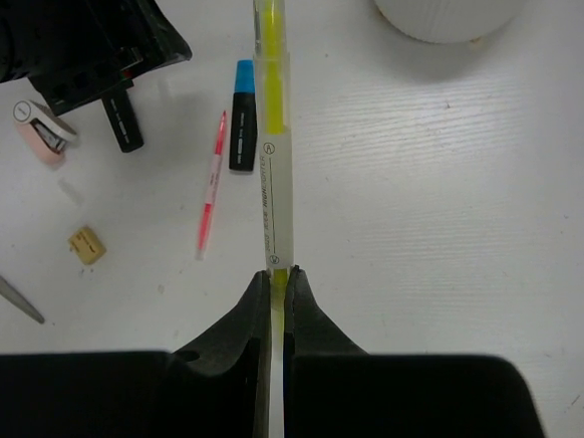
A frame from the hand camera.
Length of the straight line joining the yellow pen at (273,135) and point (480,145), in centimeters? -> It's about 30.4 cm.
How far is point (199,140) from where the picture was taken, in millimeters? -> About 399 mm.
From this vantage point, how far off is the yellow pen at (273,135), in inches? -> 4.4 in.
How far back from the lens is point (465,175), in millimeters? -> Around 356 mm.
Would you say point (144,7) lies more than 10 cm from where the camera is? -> Yes
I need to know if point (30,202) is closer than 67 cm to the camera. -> Yes
